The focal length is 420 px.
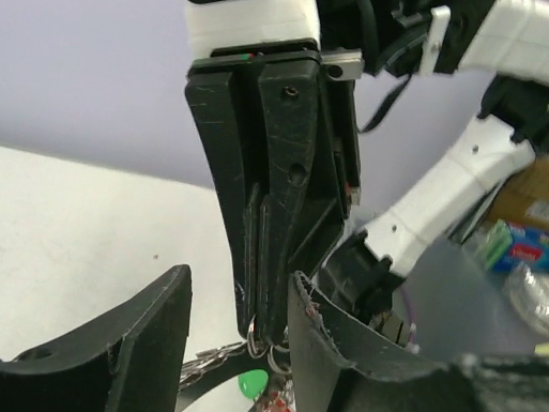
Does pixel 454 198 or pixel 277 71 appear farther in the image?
pixel 454 198

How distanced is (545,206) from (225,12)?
0.903m

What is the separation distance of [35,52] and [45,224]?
29.6 cm

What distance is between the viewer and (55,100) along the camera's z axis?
737mm

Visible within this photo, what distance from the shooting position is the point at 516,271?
0.739m

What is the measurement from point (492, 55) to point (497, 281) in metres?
0.537

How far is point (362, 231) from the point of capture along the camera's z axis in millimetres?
513

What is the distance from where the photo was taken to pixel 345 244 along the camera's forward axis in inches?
20.57

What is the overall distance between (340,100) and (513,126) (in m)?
0.328

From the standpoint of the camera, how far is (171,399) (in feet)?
0.382

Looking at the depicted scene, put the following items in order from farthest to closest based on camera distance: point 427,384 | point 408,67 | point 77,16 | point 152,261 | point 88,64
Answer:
point 88,64 → point 77,16 → point 152,261 → point 408,67 → point 427,384

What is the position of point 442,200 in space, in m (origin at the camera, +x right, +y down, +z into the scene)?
(0.182, -0.005, 0.467)

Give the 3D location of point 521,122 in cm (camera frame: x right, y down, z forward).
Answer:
(24.6, -8.3, 43.4)

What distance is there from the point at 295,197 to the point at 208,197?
0.594 metres

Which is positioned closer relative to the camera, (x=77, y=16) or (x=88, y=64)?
(x=77, y=16)

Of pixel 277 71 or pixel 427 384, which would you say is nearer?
pixel 427 384

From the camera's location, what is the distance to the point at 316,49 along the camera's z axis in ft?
0.567

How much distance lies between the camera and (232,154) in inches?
7.13

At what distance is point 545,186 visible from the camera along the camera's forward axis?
84.7 centimetres

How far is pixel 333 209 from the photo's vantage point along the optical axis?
208mm

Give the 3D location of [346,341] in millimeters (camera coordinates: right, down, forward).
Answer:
(14, 27, 83)

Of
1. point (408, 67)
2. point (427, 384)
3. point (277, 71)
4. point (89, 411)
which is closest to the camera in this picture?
point (427, 384)

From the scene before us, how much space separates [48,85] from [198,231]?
372 mm
